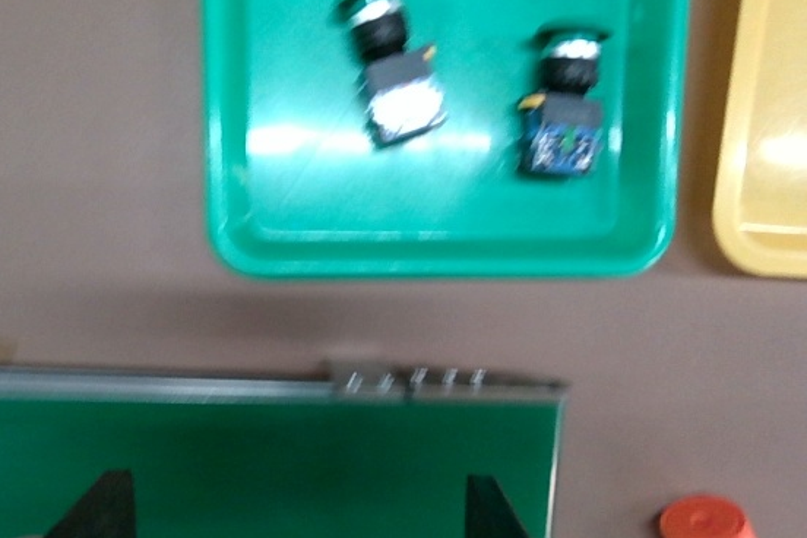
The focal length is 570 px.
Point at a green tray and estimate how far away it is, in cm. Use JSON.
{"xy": [304, 201], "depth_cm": 31.4}
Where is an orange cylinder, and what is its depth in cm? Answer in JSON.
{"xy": [708, 532], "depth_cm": 32.6}
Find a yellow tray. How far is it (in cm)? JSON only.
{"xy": [759, 214], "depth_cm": 33.2}
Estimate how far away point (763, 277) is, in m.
0.34
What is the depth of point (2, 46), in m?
0.29
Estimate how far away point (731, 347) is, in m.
0.34
